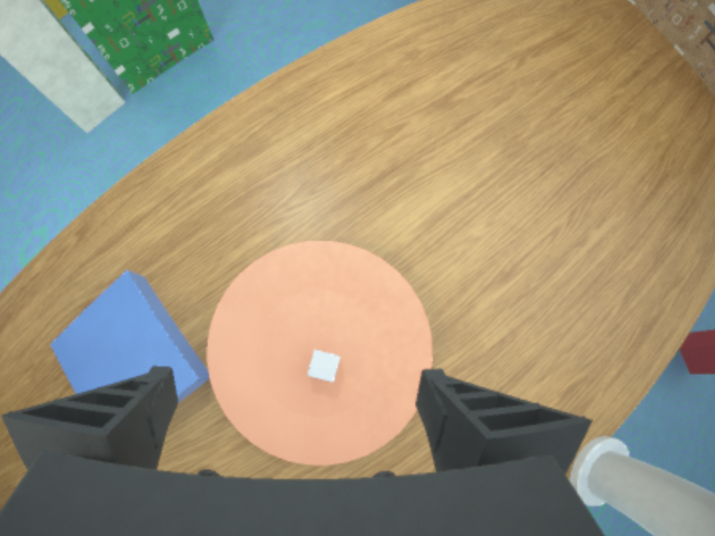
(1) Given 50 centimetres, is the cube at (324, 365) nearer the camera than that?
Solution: yes
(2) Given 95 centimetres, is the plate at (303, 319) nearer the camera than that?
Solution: yes
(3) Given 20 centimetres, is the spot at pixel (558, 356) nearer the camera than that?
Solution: no
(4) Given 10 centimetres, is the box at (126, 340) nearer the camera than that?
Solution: no
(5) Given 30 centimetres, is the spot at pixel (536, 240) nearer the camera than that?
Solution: no
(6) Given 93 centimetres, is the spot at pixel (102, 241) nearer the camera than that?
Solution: yes
